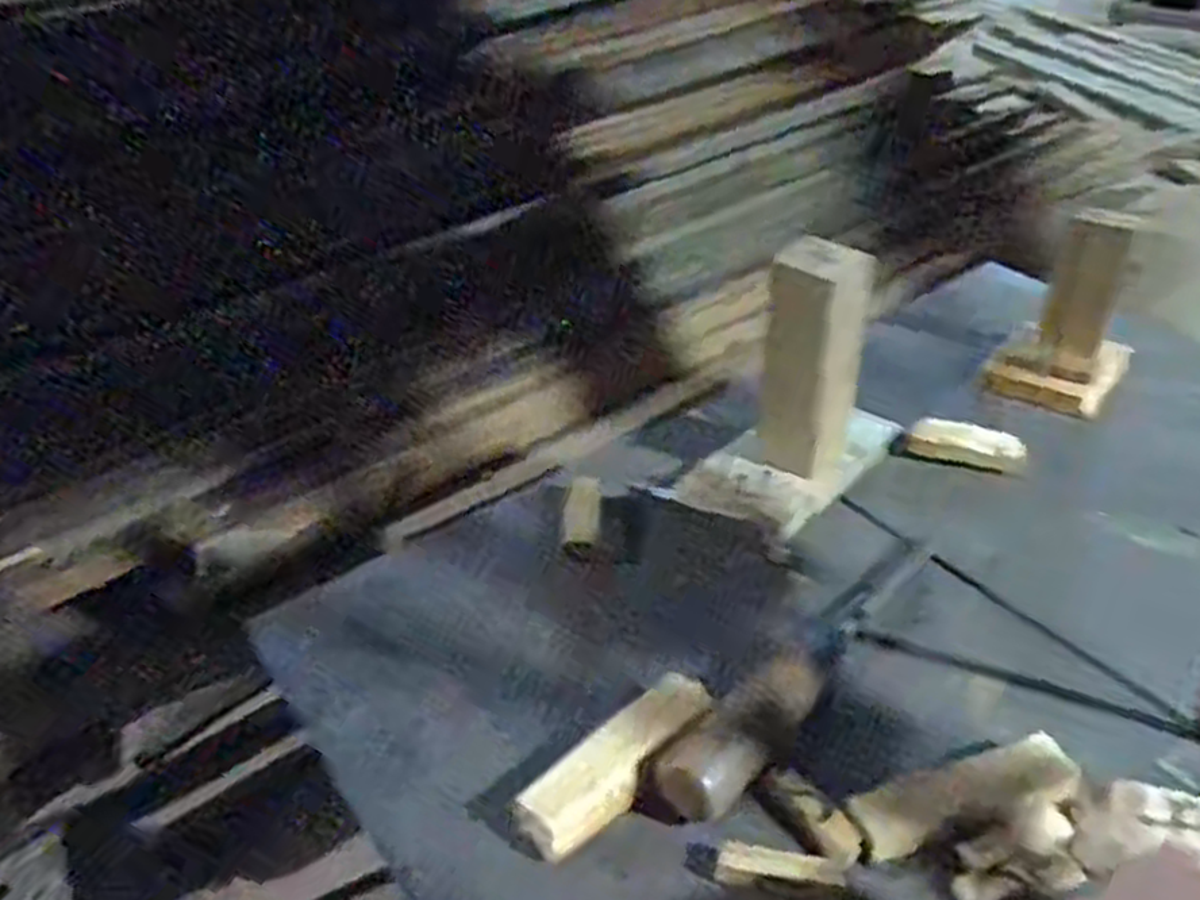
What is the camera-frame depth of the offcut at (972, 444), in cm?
59.2
